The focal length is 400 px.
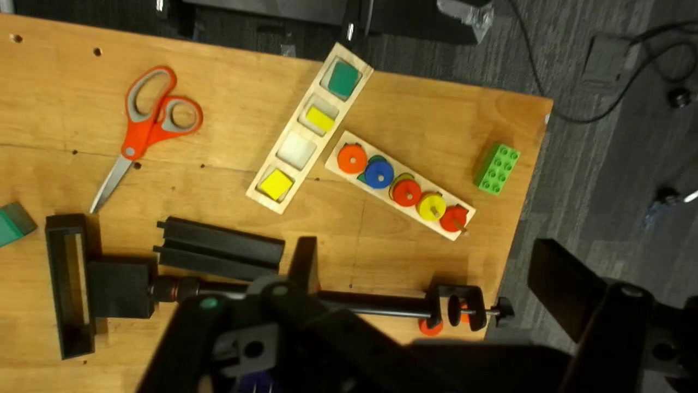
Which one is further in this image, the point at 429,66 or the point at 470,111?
the point at 429,66

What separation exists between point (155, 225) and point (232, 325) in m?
0.468

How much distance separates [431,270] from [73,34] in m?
0.530

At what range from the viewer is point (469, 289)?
0.574 m

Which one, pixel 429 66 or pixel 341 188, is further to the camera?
pixel 429 66

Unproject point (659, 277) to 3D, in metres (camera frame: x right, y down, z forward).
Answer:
(1.289, 0.326, 1.669)

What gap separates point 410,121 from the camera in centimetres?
51.2

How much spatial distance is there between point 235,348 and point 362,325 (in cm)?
3.9

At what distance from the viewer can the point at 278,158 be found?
50.5cm

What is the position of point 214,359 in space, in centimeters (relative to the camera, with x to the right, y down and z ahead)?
(-3.1, 3.6, 9.0)

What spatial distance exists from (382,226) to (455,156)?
13.6 centimetres

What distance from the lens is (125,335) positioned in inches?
22.27

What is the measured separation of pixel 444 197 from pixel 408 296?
0.530ft

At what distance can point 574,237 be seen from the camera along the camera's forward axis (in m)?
1.562

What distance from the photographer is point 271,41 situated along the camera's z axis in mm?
1118

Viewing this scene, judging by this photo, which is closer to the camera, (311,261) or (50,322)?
(311,261)

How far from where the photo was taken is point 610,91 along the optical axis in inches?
54.63

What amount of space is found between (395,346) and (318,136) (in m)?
0.426

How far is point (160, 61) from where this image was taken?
46.0cm

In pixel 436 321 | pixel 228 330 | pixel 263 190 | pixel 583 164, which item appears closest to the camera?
pixel 228 330

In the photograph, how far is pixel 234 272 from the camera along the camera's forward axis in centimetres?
53.7

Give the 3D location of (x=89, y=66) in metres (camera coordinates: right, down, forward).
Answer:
(-0.296, -0.149, 0.453)

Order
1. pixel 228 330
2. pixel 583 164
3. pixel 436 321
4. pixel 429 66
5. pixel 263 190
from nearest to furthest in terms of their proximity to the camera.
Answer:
1. pixel 228 330
2. pixel 263 190
3. pixel 436 321
4. pixel 429 66
5. pixel 583 164
